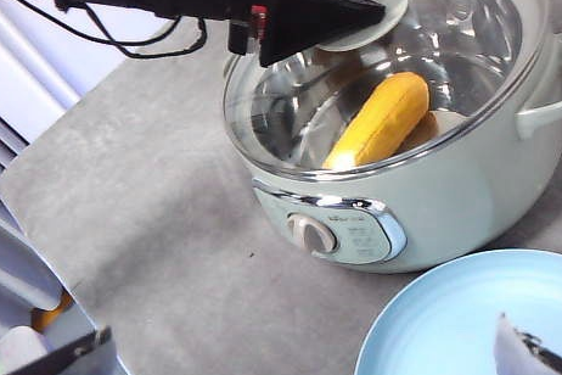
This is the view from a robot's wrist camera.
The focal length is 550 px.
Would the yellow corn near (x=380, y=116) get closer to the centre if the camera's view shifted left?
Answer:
no
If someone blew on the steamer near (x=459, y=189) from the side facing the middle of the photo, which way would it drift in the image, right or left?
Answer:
right
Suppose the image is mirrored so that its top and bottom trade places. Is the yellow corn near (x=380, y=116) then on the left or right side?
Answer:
right
